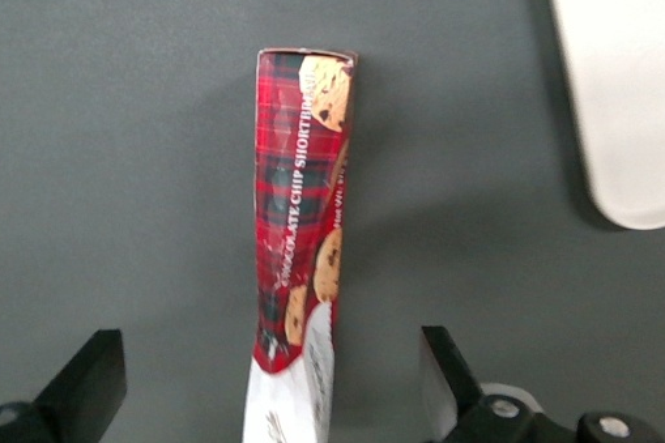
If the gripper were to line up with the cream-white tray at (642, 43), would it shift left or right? Right for the cream-white tray at (642, 43).
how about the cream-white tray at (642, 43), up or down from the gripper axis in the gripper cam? Go up.
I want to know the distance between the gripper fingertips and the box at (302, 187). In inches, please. About 2.6 in from the box at (302, 187).
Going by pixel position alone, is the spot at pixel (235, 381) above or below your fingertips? The spot at pixel (235, 381) appears below the fingertips in the image.
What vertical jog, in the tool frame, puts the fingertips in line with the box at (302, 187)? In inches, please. You'd move 1.4 in up.
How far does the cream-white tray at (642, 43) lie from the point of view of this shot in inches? Roughly 11.4 in.
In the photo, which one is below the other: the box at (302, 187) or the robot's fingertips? In the photo, the robot's fingertips are below the box at (302, 187).
